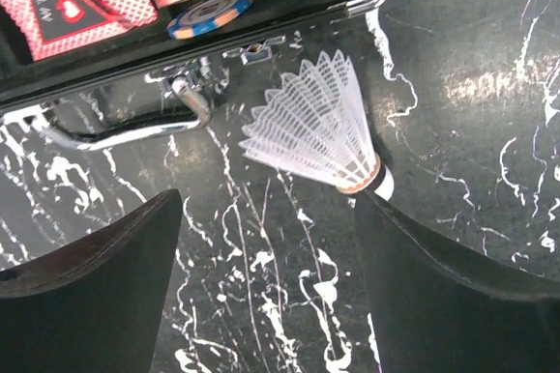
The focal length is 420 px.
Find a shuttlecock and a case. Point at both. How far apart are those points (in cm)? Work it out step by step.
Shuttlecock: at (315, 127), depth ≈ 22.2 cm
Case: at (6, 73), depth ≈ 22.4 cm
Offset across the image ≈ 16.9 cm
Depth offset = 22.4 - 22.2 = 0.2 cm
Straight-line distance = √(offset across the image² + depth offset²) = √(16.9² + 0.2²) = 16.9 cm
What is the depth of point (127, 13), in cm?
20.1
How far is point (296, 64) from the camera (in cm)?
21.4
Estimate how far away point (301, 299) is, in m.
0.289
